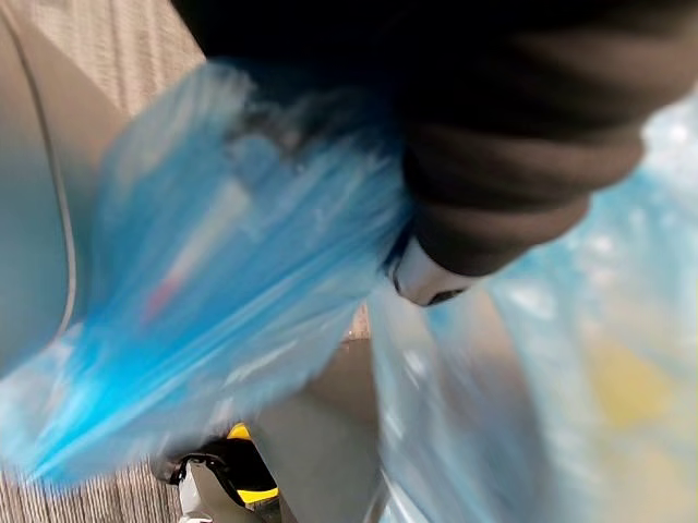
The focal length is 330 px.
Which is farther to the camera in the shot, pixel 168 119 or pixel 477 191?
pixel 168 119

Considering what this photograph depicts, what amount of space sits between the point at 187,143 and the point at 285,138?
0.026 metres

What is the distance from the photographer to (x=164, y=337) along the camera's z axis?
7.1cm

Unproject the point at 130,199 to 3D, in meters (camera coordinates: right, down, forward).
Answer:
(-0.048, -0.015, 0.069)

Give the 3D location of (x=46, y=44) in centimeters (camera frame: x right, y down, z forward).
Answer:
(-6.8, -4.9, 7.0)

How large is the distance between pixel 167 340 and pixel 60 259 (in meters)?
0.027

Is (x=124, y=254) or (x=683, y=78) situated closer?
(x=683, y=78)

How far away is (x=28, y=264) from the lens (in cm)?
6.1

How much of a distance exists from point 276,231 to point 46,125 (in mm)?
49

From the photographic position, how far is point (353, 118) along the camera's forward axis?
7.7 cm

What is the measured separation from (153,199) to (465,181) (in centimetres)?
6.3

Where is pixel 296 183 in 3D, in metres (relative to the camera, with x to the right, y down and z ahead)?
(-0.016, -0.022, 0.084)

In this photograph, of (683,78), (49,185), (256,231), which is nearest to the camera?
(683,78)

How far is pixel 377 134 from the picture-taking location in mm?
77

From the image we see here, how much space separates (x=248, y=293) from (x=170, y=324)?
23 mm

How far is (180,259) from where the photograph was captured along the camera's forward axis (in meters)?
0.078

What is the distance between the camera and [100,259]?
72mm

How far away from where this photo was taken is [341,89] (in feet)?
0.249

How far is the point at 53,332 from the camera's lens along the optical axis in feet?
0.237

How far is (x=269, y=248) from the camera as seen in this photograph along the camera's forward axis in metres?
0.088

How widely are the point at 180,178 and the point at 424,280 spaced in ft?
0.238

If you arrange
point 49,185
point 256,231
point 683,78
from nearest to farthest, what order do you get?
point 683,78, point 49,185, point 256,231
